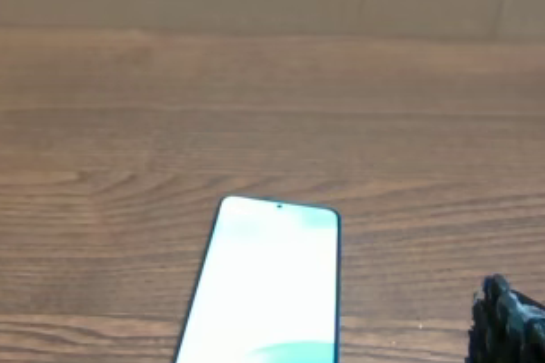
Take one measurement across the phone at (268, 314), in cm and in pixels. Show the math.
Physical span ≈ 7.4 cm
Edge pixels: (190, 312), (339, 316)
Span in the image = √((339 - 190)² + (316 - 312)²) = 149 px
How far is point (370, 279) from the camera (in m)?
0.324
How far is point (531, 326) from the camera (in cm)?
8.0
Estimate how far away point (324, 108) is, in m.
0.489
